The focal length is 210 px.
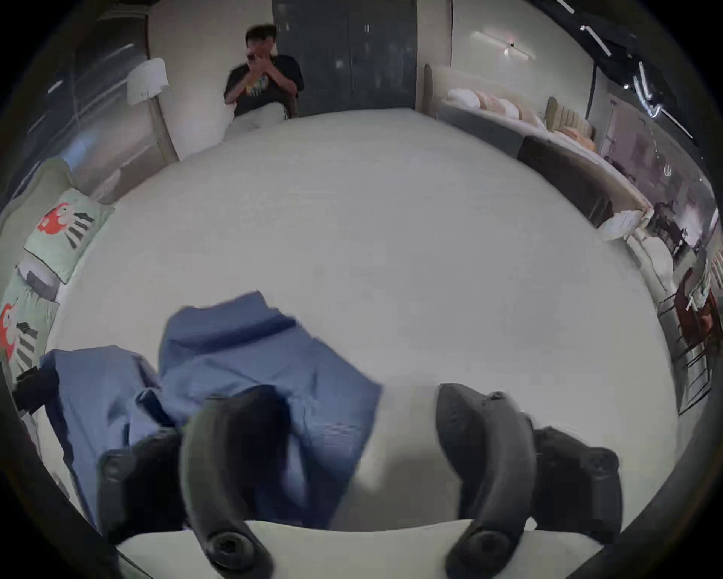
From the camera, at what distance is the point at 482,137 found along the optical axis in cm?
129.0

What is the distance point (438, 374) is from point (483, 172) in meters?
0.350

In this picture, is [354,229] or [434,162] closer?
[354,229]

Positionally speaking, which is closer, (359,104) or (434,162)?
(434,162)

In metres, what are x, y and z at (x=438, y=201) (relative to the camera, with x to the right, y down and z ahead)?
(0.090, -0.104, 0.226)

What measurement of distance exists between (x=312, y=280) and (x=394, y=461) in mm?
134

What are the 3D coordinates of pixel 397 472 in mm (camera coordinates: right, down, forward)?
(19, 96, 85)

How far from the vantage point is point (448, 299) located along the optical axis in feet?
0.487

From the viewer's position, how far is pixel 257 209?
0.231m

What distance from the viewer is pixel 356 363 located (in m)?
0.123

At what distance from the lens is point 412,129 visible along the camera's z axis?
455 millimetres

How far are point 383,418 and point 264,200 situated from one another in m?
0.269

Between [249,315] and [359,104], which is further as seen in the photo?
[359,104]

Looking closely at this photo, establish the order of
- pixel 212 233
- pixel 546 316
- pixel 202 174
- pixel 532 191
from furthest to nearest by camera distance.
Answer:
pixel 202 174
pixel 532 191
pixel 212 233
pixel 546 316

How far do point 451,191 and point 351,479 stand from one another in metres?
0.305

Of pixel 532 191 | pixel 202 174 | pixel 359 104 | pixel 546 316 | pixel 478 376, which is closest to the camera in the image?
pixel 478 376

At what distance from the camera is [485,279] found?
158 millimetres

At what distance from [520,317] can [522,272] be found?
5.2cm

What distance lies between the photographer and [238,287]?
161 millimetres

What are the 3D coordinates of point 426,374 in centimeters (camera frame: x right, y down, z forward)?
(3.8, 5.0, 11.8)

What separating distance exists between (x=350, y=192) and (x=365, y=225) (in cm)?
7.0

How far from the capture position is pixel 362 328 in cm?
13.7

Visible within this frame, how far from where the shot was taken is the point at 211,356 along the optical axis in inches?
6.57
